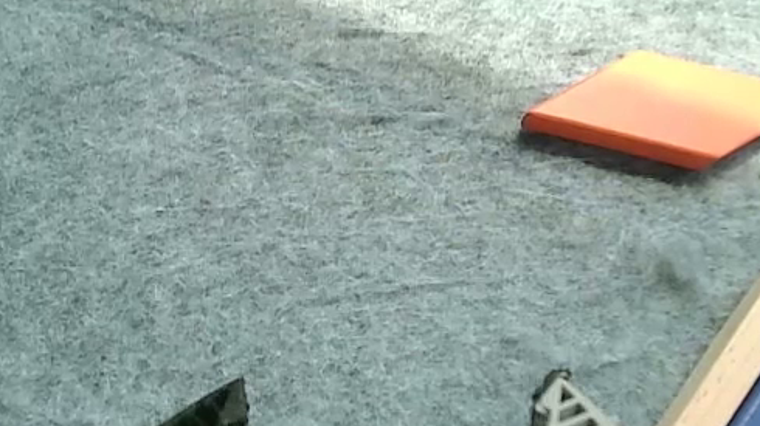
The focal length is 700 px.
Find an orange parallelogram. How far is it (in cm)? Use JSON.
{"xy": [678, 112], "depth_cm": 17.7}
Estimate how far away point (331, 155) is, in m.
0.186
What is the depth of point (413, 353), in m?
0.175
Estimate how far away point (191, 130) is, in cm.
18.9
